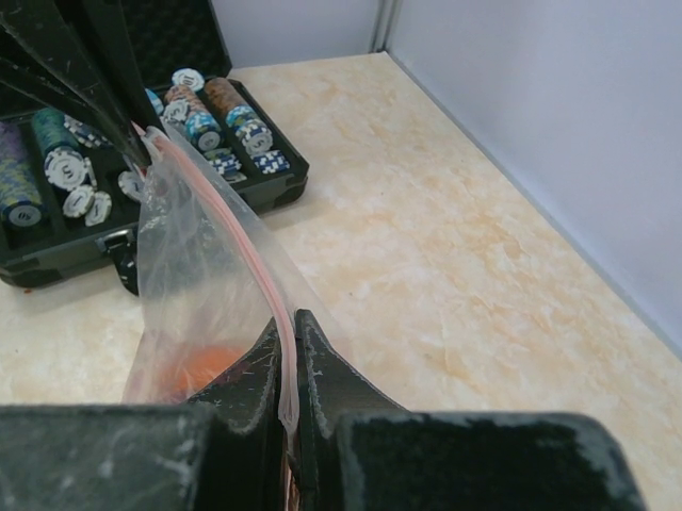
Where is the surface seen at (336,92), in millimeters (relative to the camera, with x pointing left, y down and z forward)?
(9, -261, 738)

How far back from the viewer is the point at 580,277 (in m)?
0.57

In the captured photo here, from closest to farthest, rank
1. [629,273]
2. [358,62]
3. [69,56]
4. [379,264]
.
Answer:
[69,56] → [379,264] → [629,273] → [358,62]

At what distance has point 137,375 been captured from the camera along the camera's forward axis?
15.36 inches

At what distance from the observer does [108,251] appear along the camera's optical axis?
43.1cm

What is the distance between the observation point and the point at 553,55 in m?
0.60

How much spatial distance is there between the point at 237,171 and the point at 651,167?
46.3 cm

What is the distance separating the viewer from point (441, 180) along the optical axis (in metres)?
0.64

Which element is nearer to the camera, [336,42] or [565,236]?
[565,236]

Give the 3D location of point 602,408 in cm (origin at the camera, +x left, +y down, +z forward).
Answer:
(-25.4, 14.9, 46.4)

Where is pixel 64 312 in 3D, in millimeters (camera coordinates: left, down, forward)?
(265, 55, 420)

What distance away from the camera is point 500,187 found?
0.65 metres

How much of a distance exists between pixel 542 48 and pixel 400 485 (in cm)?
69.6

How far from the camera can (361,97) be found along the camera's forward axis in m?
0.74

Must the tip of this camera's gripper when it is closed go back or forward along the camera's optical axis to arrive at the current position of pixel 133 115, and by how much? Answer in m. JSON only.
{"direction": "forward", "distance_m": 0.056}

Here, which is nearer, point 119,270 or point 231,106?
point 119,270

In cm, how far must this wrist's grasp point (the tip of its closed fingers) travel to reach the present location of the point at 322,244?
38.5

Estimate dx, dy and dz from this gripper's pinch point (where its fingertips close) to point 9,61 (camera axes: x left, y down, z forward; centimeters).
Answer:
(12.3, -10.2, 3.2)

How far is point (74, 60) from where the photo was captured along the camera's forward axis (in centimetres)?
16.6

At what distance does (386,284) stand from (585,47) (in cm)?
37.1

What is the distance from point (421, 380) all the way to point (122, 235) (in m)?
0.32

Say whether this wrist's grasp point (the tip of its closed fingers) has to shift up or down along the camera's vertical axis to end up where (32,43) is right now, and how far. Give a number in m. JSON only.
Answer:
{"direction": "up", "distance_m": 0.094}

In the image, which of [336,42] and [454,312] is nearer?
[454,312]

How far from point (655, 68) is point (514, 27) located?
0.663ft

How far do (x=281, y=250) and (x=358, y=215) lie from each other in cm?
11.5

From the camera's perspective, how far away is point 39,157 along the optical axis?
46.6cm

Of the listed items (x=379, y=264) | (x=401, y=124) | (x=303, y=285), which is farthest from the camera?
(x=401, y=124)
